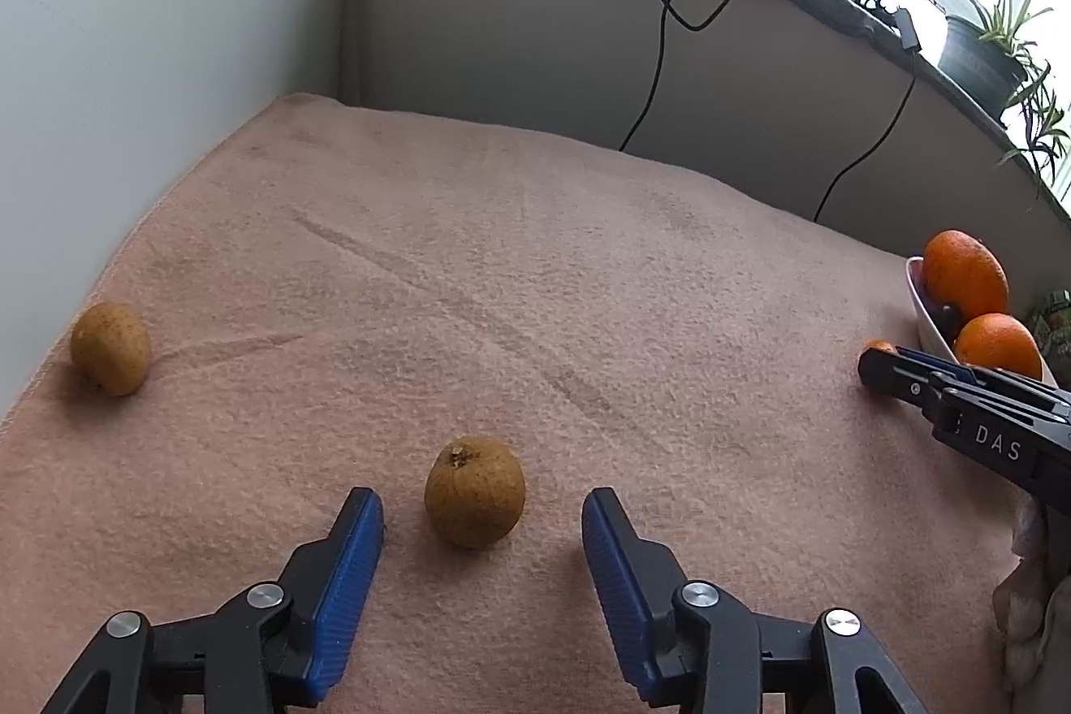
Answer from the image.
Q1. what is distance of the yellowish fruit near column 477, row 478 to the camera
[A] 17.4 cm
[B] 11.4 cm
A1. [B]

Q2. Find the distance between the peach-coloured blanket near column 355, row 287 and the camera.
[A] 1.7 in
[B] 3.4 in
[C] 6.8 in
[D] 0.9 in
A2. [C]

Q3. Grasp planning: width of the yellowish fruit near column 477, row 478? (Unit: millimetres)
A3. 24 mm.

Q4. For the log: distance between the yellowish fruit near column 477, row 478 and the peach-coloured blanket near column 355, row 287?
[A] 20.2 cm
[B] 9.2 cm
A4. [B]

